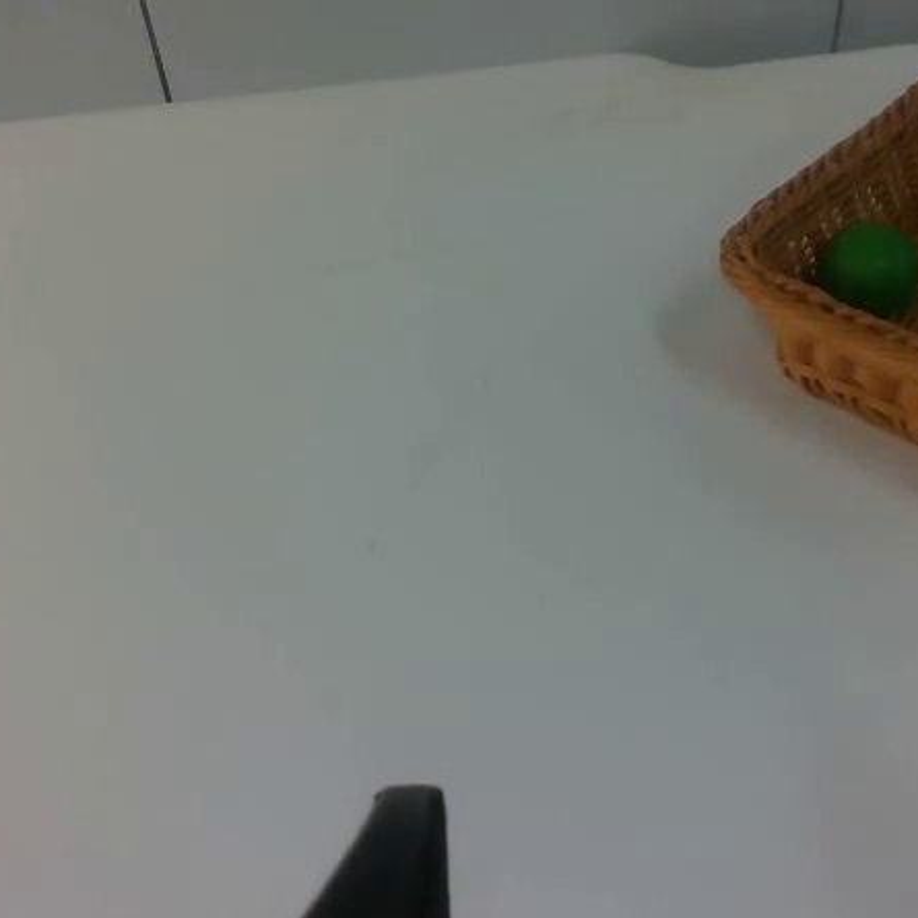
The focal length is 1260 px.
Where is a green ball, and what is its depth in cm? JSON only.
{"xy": [869, 265], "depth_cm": 54.0}
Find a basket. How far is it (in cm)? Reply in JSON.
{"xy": [906, 384], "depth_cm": 49.5}
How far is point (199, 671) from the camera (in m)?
0.472
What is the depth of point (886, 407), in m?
0.518
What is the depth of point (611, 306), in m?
0.602
